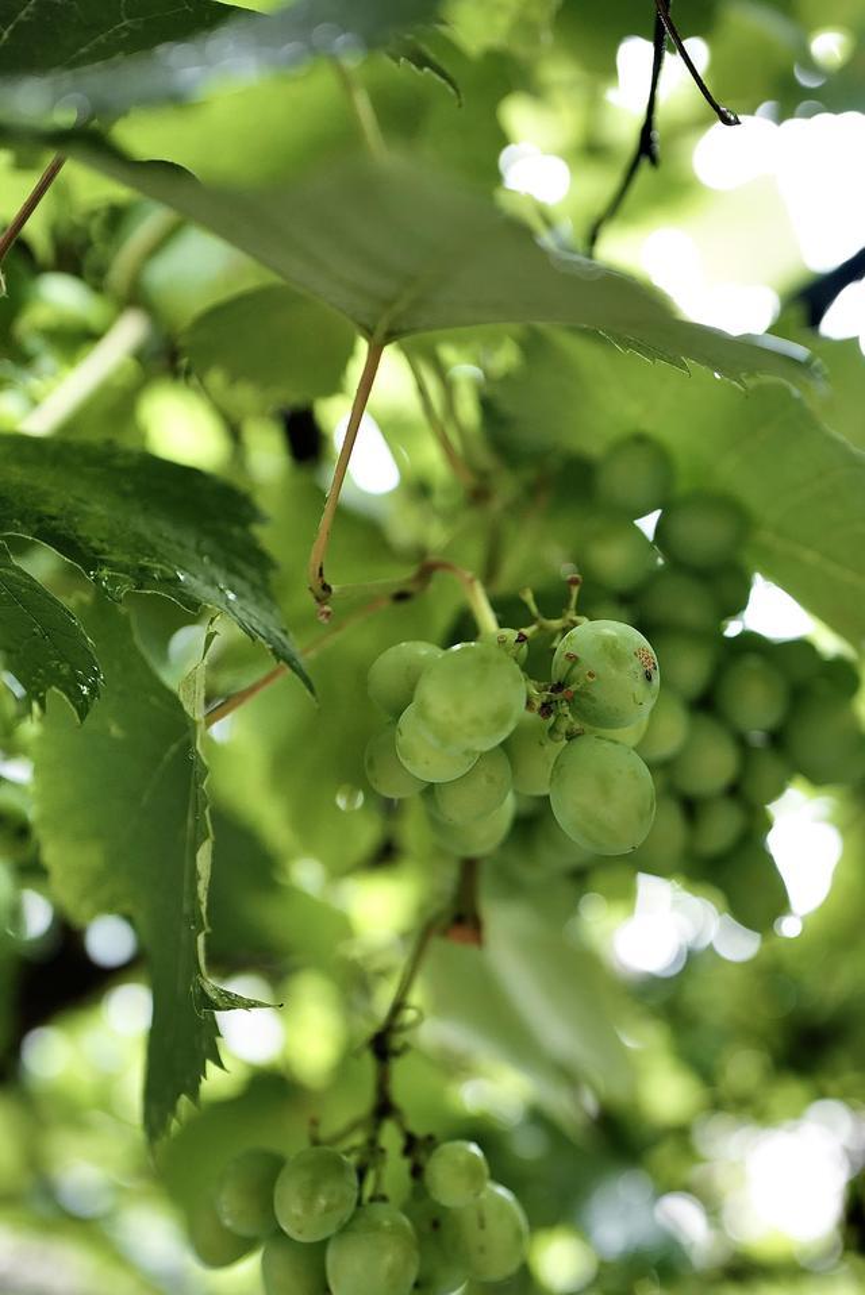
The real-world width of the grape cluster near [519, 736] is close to 4cm.
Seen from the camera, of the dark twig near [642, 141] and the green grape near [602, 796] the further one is the dark twig.
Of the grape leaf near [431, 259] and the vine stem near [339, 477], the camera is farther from the vine stem.
